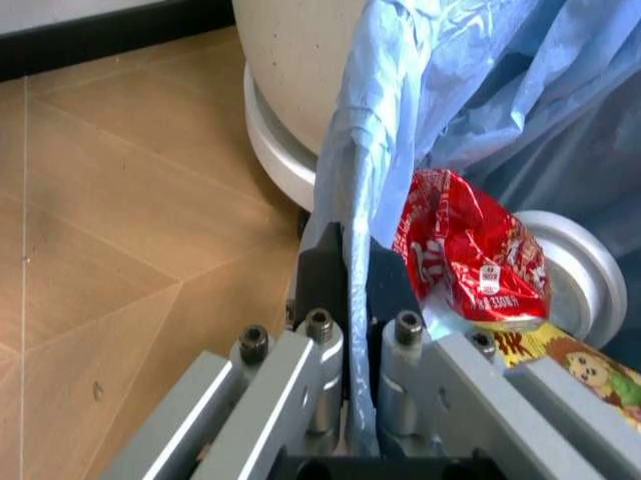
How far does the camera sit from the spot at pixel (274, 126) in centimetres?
Approximately 44.8 cm
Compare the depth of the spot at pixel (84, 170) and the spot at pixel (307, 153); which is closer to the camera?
The spot at pixel (307, 153)
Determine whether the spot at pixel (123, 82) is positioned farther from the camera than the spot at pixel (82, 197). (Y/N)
Y
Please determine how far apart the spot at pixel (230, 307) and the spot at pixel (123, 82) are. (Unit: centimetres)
Approximately 41.5 cm
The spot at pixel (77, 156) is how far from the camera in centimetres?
Approximately 52.8 cm
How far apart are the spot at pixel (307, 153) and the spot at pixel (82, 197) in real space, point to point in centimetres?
Approximately 36.1 cm
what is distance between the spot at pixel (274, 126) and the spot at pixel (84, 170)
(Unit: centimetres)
Approximately 32.7 cm
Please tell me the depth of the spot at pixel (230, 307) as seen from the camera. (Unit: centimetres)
Approximately 44.7 cm
